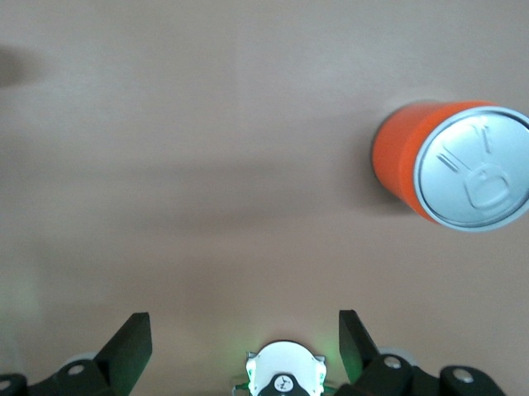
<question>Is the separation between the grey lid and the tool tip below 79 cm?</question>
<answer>yep</answer>
